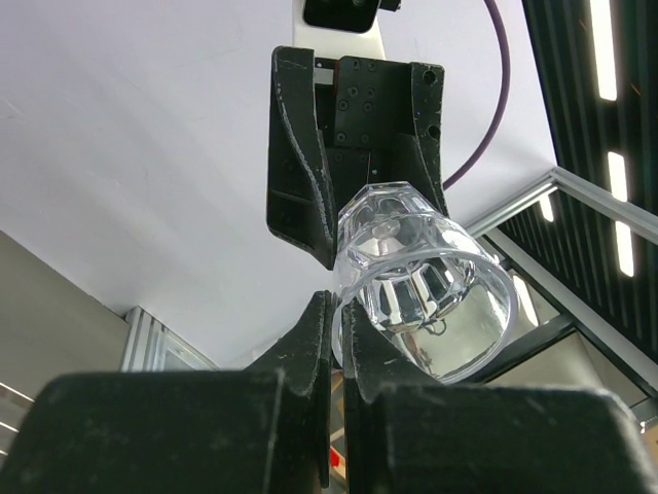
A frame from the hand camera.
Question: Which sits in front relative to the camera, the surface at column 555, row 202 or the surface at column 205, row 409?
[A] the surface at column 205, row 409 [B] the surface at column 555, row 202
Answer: [A]

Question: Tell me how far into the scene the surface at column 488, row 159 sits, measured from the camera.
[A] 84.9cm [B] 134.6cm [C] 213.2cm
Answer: [A]

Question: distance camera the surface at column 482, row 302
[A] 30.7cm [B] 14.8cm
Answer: [B]

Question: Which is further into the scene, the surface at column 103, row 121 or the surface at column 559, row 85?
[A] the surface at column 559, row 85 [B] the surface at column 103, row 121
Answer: [A]

